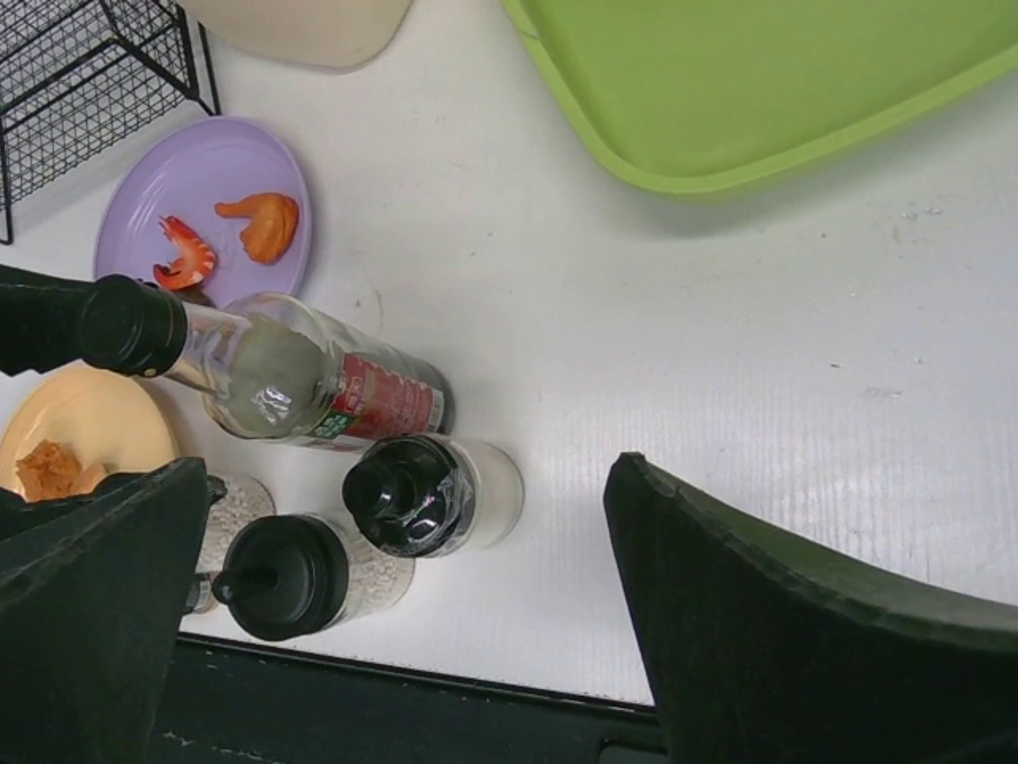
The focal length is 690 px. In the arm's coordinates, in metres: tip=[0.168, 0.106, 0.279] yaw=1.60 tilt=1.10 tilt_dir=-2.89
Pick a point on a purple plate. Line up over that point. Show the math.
Purple plate: pixel (220, 159)
Spot straight below the gripper: (597, 493)
Offset right in the image ≈ -0.267 m
Offset up in the image ≈ 0.256 m
Image right, in the arm's axes = (cos(yaw), sin(yaw)) = (cos(1.60), sin(1.60)) = (-0.029, 1.000)
Image up, in the arm's axes = (-sin(yaw), cos(yaw)) = (-1.000, -0.029)
Move = offset right * image right + offset up * image up = -0.267 * (-0.029, 1.000) + 0.256 * (-1.000, -0.029) = (-0.248, -0.274) m
New position = tip + move = (0.168, 0.106) + (-0.248, -0.274) = (-0.080, -0.168) m
Distance to move = sqrt((-0.248)^2 + (-0.274)^2) = 0.370 m
Lined up before the move (within 0.02 m)? 0.370 >= 0.02, so no
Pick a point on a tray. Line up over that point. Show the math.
Tray: pixel (711, 91)
Spot straight below the gripper: (597, 493)
Offset right in the image ≈ 0.079 m
Offset up in the image ≈ 0.229 m
Image right, in the arm's axes = (cos(yaw), sin(yaw)) = (cos(1.60), sin(1.60)) = (-0.029, 1.000)
Image up, in the arm's axes = (-sin(yaw), cos(yaw)) = (-1.000, -0.029)
Move = offset right * image right + offset up * image up = 0.079 * (-0.029, 1.000) + 0.229 * (-1.000, -0.029) = (-0.231, 0.072) m
New position = tip + move = (0.168, 0.106) + (-0.231, 0.072) = (-0.063, 0.178) m
Distance to move = sqrt((-0.231)^2 + 0.072^2) = 0.242 m
Lined up before the move (within 0.02 m)? 0.242 >= 0.02, so no
